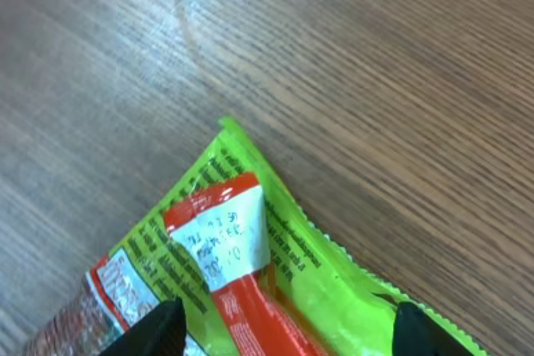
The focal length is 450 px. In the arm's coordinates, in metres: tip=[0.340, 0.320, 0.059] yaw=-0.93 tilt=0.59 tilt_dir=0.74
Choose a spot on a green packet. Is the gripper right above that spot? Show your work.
Green packet: pixel (146, 272)
Going straight down, the gripper lands at: (299, 289)
Offset right in the picture ≈ -0.049 m
Offset up in the picture ≈ 0.006 m
Picture right, in the arm's axes = (cos(yaw), sin(yaw)) = (cos(-0.93), sin(-0.93)) = (0.598, -0.802)
Picture up, in the arm's axes = (-sin(yaw), cos(yaw)) = (0.802, 0.598)
Move = offset right * picture right + offset up * picture up = -0.049 * (0.598, -0.802) + 0.006 * (0.802, 0.598) = (-0.024, 0.043) m
Goal = tip + move = (0.340, 0.320) + (-0.024, 0.043) = (0.316, 0.363) m
Length of the move = sqrt((-0.024)^2 + 0.043^2) = 0.049 m
Lined up (within 0.02 m)? 0.049 >= 0.02, so no
